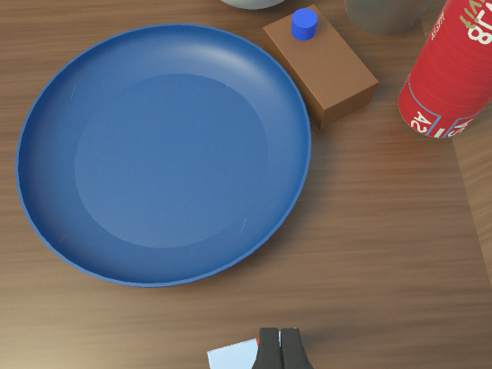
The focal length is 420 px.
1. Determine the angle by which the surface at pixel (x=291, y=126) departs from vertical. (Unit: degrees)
54
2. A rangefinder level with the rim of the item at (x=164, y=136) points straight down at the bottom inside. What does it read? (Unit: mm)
23
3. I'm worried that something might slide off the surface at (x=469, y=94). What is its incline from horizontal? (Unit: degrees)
90
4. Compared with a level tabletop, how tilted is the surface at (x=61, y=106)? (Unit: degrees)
37
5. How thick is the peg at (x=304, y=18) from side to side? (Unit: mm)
18
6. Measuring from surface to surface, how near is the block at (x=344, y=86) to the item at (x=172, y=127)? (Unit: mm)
6
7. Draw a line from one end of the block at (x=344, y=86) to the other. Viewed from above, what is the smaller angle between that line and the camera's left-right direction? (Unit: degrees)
61
